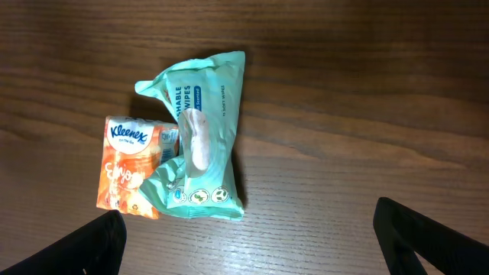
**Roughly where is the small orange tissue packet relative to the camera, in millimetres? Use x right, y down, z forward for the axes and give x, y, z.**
[-81, 23, 180]

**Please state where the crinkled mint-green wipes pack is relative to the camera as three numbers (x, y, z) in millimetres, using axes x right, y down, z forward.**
[-28, 1, 165]

